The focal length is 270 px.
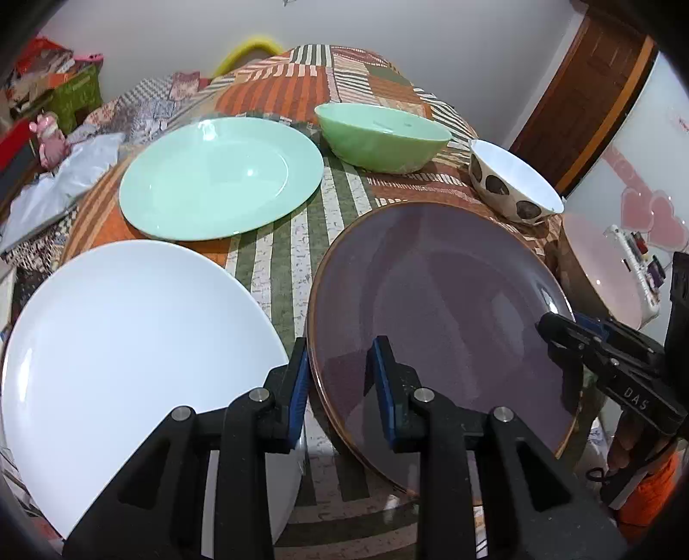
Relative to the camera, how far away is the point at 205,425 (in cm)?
6.3

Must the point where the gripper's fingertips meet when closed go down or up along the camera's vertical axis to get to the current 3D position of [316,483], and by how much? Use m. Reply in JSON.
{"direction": "down", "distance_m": 0.056}

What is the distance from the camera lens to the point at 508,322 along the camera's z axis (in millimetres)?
153

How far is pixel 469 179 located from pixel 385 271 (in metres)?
0.227

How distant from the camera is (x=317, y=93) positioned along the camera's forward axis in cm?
35.4

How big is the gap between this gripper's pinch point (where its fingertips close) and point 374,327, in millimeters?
18

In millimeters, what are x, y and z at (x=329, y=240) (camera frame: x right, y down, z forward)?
(-10, -24, 169)

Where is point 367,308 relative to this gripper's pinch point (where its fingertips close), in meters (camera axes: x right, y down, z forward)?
(0.012, -0.019, 0.005)

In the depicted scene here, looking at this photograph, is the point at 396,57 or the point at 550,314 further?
the point at 396,57

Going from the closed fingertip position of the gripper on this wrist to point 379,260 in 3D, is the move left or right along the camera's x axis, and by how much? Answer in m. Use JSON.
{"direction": "right", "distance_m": 0.020}

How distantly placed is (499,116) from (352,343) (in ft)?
7.998

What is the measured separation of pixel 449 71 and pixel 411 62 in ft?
0.987

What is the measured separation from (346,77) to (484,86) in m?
1.721

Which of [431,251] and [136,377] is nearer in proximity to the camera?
[136,377]

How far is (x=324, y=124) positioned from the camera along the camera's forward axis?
214 mm

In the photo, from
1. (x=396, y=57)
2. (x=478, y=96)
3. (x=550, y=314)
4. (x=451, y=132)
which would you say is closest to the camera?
(x=550, y=314)

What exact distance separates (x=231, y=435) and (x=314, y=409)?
6.2cm

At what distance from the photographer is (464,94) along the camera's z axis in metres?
1.460

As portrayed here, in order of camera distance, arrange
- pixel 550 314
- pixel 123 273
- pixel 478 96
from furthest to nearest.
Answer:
pixel 478 96 > pixel 550 314 > pixel 123 273

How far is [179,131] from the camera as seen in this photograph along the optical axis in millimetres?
208

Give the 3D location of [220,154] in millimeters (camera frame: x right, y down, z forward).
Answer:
(-122, -120, 217)

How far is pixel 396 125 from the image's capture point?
29.0 cm

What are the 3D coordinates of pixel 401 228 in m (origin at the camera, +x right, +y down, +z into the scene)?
(0.037, -0.032, 0.168)

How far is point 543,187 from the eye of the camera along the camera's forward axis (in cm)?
27.7

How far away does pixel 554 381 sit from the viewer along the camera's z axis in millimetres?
126

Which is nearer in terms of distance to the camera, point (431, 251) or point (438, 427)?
point (438, 427)

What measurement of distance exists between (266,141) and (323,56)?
0.476 m
